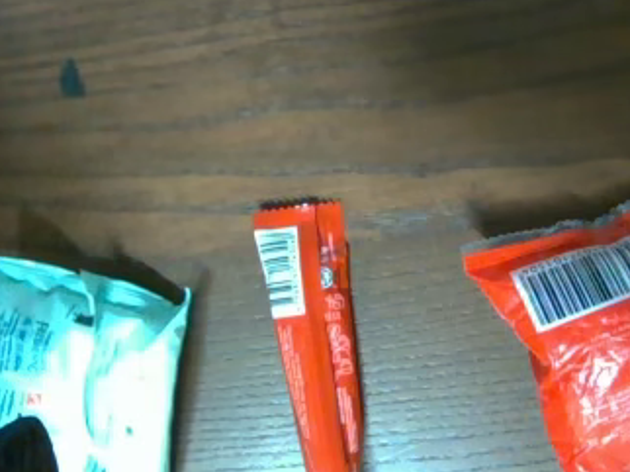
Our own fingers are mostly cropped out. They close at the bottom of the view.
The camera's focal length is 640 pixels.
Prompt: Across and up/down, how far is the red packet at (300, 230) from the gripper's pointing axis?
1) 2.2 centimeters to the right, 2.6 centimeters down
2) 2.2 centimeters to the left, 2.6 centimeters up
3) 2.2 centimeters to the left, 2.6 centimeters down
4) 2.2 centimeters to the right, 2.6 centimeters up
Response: 3

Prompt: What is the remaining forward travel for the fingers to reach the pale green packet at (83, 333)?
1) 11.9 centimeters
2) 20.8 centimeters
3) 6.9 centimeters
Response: 1

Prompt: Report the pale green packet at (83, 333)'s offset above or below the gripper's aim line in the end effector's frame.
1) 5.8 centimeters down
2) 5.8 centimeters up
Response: 1

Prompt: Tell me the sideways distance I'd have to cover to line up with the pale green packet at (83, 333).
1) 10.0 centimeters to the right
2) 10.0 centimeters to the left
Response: 2

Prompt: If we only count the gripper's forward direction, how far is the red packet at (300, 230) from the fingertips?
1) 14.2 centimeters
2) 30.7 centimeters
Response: 1

